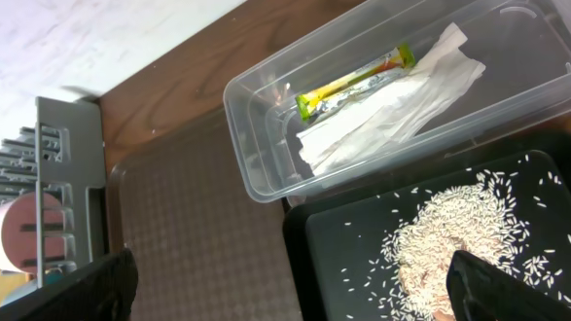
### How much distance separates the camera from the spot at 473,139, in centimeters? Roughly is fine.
Roughly 31 cm.

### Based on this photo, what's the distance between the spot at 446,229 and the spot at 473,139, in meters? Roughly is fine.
Somewhere around 0.09 m.

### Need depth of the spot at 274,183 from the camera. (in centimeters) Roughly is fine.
About 34 cm from the camera.

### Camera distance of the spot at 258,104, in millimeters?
The camera is 366 mm from the spot at 258,104.

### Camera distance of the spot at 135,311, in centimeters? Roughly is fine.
It's roughly 46 cm from the lens.

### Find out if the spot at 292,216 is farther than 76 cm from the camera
nope

